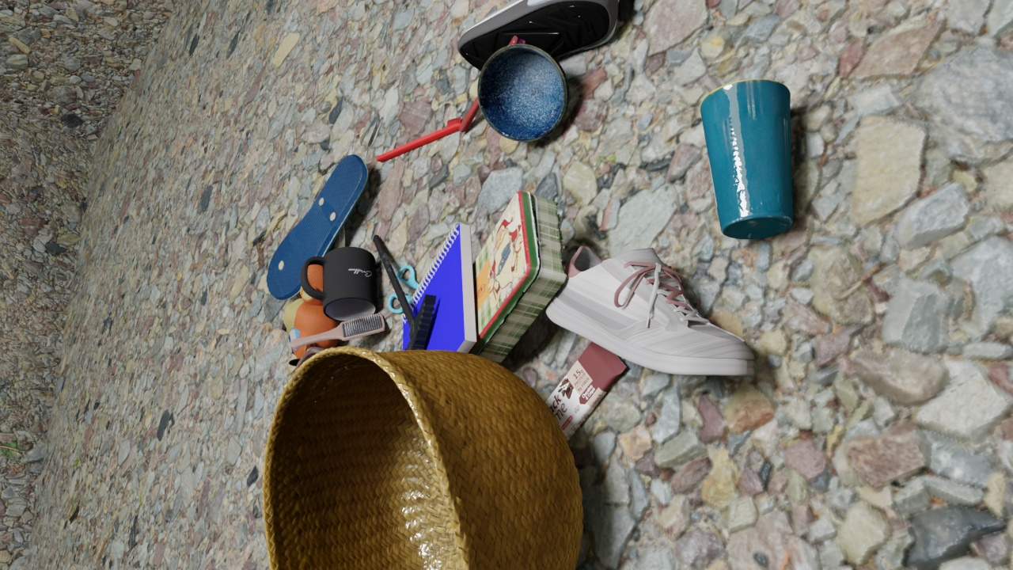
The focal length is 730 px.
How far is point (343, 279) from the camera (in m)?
1.032
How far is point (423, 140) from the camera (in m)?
1.108
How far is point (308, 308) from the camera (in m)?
1.070
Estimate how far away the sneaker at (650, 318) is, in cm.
65.9
